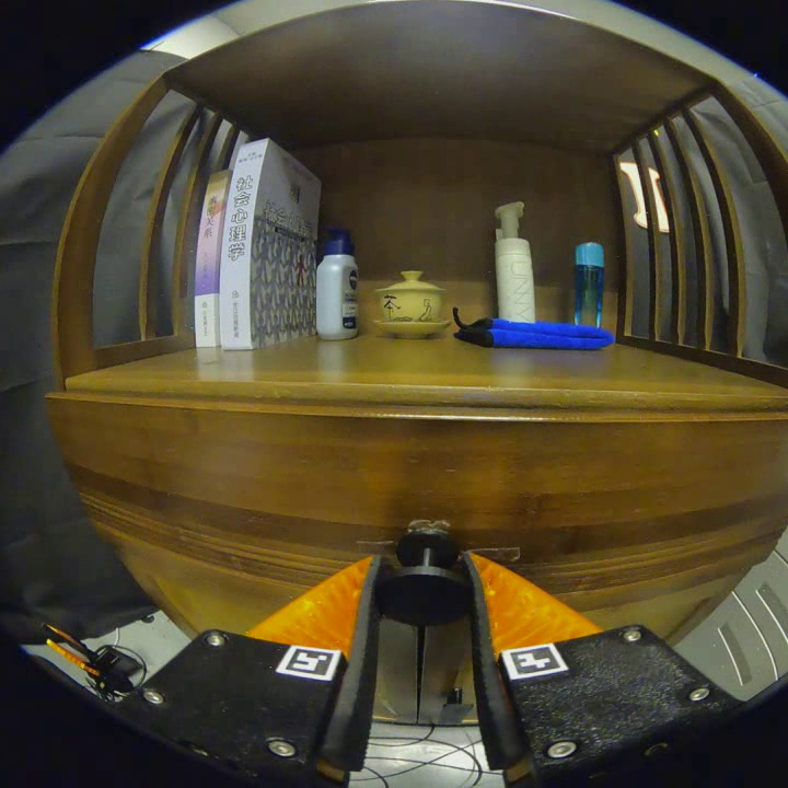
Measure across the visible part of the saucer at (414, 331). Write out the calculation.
True span ≈ 6.6 cm
Edge pixels: (381, 329), (443, 329)
Apparent span = 443 - 381 = 62 px
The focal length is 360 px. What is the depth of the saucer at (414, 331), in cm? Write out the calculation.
Depth = focal length * true span / apparent span = 360 * 6.6 / 62 = 38.3 cm
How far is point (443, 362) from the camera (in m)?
0.219
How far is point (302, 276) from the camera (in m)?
0.378
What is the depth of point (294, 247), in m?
0.343
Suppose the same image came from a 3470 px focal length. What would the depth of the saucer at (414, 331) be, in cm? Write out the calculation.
Depth = focal length * true span / apparent span = 3470 * 6.6 / 62 = 369.4 cm
